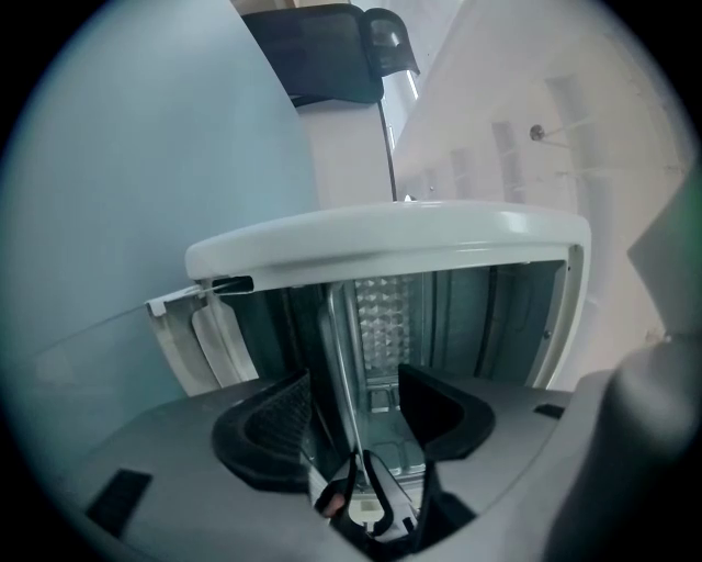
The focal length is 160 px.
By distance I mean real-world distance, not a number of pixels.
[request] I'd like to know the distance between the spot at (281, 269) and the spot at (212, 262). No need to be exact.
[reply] 33mm
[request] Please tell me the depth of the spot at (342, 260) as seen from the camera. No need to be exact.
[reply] 65mm
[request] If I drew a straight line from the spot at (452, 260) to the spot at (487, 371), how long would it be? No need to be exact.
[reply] 166mm
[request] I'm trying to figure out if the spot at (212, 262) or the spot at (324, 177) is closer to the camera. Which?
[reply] The spot at (212, 262)
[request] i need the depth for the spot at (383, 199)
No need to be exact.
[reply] 473mm
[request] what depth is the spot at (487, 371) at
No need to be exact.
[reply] 140mm
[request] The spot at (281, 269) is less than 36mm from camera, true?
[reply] No
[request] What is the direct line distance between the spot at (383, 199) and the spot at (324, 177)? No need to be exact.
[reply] 196mm
